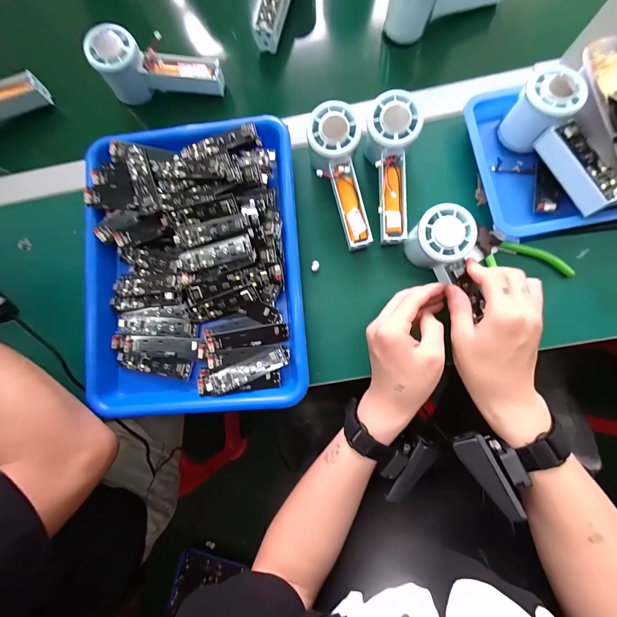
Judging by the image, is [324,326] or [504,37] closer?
[324,326]

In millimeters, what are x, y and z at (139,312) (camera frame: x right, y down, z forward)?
(-204, 5, 354)

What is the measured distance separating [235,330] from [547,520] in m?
0.34

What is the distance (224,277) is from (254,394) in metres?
0.14

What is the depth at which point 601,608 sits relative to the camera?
232 millimetres

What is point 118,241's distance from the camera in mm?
342

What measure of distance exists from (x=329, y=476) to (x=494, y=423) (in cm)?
17.1

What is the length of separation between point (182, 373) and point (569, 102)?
494 mm

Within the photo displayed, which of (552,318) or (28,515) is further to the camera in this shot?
(552,318)

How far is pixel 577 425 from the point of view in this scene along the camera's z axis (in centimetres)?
37.8

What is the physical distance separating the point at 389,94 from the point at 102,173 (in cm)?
34.4

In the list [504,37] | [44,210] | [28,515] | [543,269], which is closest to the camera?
[28,515]

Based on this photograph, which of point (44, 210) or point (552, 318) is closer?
point (552, 318)

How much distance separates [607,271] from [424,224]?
23.0cm

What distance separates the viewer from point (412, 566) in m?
0.27

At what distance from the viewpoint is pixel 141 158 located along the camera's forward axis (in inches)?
13.88

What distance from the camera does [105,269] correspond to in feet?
1.16

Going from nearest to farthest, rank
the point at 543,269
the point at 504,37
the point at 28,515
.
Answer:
1. the point at 28,515
2. the point at 543,269
3. the point at 504,37

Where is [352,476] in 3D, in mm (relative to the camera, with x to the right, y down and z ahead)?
(46, 176, 307)

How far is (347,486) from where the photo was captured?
12.11 inches

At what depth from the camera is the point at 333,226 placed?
1.198 ft

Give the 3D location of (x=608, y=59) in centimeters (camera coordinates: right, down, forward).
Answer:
(28.6, -23.7, 28.0)

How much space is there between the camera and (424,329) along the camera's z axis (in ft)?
0.94
